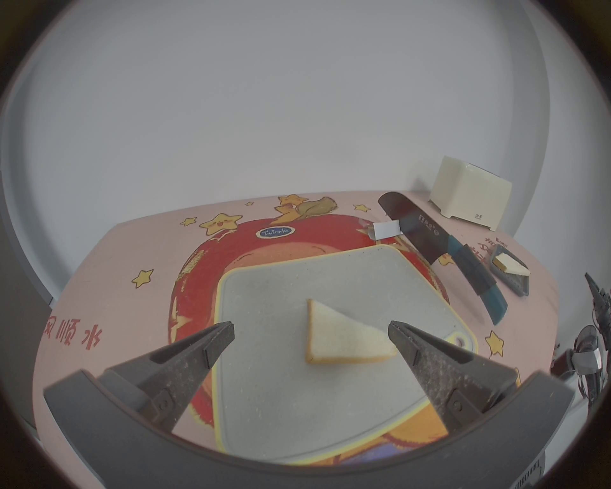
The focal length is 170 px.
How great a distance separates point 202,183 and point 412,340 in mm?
452

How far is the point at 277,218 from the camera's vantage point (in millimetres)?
322

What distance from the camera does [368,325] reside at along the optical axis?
0.485ft

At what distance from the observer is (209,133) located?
0.947 feet

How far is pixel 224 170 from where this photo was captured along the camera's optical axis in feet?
1.131

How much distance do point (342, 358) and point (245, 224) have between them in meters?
0.268

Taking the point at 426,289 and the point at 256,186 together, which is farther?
the point at 256,186

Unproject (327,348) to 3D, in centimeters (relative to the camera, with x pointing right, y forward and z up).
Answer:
(1.7, 12.0, -8.3)

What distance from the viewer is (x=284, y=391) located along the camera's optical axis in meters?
0.100

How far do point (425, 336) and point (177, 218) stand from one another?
1.467 ft

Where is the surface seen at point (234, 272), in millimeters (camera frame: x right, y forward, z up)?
(-92, 200, -35)

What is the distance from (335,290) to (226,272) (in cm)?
13.6

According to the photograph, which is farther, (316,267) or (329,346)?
(316,267)

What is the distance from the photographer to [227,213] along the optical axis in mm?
337

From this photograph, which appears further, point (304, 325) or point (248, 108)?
point (248, 108)

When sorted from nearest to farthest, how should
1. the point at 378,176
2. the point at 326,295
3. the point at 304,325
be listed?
1. the point at 304,325
2. the point at 326,295
3. the point at 378,176

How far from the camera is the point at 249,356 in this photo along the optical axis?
0.121 meters

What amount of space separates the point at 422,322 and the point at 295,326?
0.134 meters

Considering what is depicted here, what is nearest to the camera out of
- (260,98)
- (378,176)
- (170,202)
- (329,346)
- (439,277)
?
(329,346)

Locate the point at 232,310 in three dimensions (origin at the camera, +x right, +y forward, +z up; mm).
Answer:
(-77, 156, -67)

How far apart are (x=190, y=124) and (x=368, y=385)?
50.3cm

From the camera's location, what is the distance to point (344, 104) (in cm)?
33.2

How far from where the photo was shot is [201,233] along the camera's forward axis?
10.68 inches
